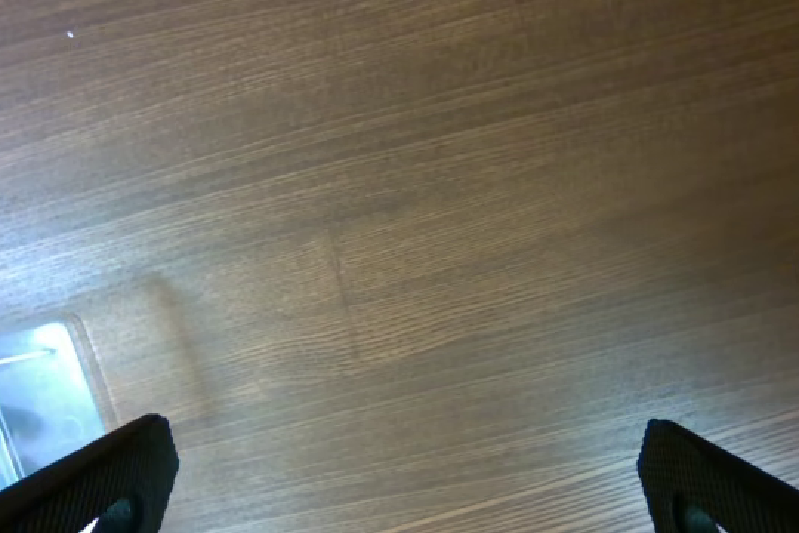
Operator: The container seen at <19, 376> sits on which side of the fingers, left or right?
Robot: left
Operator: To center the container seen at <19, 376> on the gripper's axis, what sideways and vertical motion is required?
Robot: 11.0 in to the left; 5.6 in down
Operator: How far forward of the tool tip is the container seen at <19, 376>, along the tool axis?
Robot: 7.9 in
